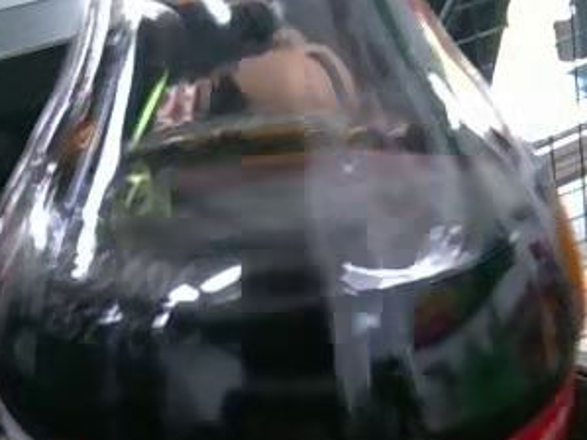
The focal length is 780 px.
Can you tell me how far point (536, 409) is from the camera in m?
0.064

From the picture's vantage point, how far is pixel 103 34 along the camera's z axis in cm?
7.0

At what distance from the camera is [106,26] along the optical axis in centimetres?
7.0

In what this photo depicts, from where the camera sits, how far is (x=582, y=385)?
0.081 metres
